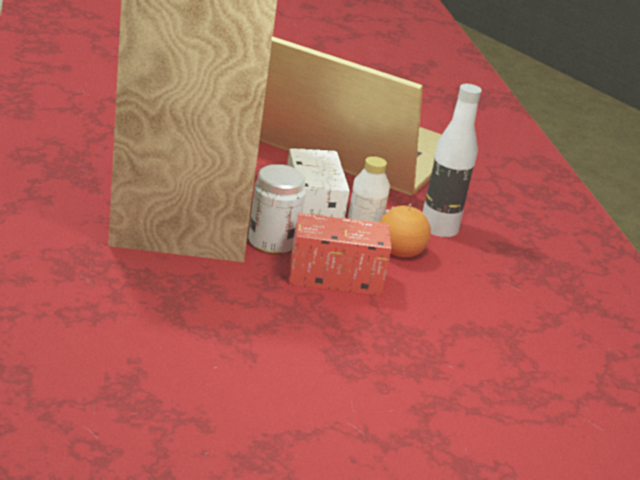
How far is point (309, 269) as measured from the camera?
151.5 centimetres

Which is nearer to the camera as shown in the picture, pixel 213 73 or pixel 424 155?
pixel 213 73

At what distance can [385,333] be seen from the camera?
146.1cm

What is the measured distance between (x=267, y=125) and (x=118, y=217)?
0.415 m

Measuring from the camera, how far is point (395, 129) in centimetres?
172.0

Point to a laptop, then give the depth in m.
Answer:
(346, 114), 1.751 m

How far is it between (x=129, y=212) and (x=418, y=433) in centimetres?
50.6

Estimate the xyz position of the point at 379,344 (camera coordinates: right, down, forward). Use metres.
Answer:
(0.076, 0.134, 1.438)

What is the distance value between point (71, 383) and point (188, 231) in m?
0.324

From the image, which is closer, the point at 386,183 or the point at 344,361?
the point at 344,361

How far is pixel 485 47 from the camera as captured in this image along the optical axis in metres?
4.725

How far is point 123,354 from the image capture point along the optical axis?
52.98 inches

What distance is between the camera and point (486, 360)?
1.442m

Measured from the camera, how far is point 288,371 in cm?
136.3

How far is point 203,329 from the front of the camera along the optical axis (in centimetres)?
141.2

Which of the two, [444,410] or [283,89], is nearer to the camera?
[444,410]

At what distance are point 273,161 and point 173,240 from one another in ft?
1.135

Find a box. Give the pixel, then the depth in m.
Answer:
(340, 254), 1.502 m

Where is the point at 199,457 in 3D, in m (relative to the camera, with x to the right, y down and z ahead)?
(-0.130, 0.234, 1.211)
